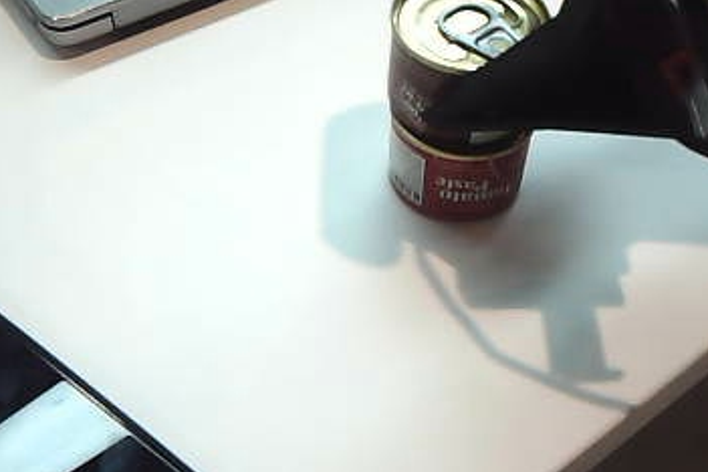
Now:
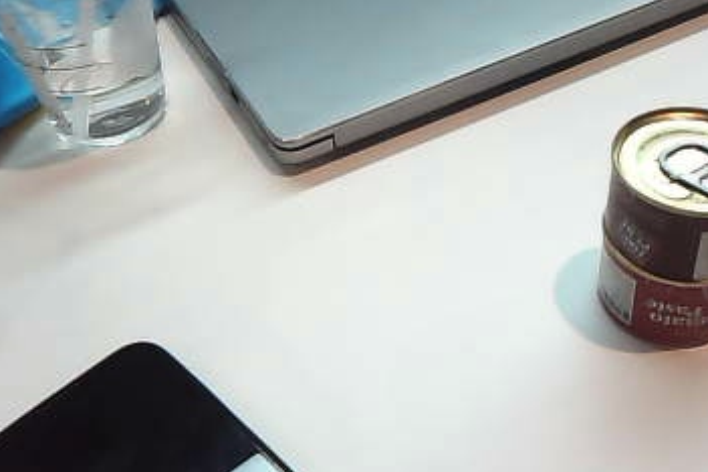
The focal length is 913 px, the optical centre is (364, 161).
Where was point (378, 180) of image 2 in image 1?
[162, 62]
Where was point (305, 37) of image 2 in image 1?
out of view
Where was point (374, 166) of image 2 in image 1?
[158, 48]
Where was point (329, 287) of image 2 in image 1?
[108, 175]
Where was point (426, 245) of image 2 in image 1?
[214, 128]
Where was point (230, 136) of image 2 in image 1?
out of view
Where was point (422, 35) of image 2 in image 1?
out of view
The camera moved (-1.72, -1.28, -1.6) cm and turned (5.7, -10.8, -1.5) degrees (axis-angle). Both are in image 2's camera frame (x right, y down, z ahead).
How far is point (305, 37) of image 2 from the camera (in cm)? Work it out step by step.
Same point in image 1: out of view, so can't triangulate
Depth ~ 49.5 cm
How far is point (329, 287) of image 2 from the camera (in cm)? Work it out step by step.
Same point in image 1: (108, 175)
Lens distortion: small
Corrected for the turn = (108, 175) rotated by (-5.7, 10.8, 1.5) degrees = (284, 260)
Disparity in x = 284 - 329 = -45 px
Pixels from centre = 284 - 364 = -80 px
Depth = (focal length * move right - pixels from centre * move ahead) / disparity = (913 * (-1.72) - (-80) * (-1.6)) / (-45) = (-1570.36 - 128) / (-45) = -1698.36 / (-45) = 37.7 cm
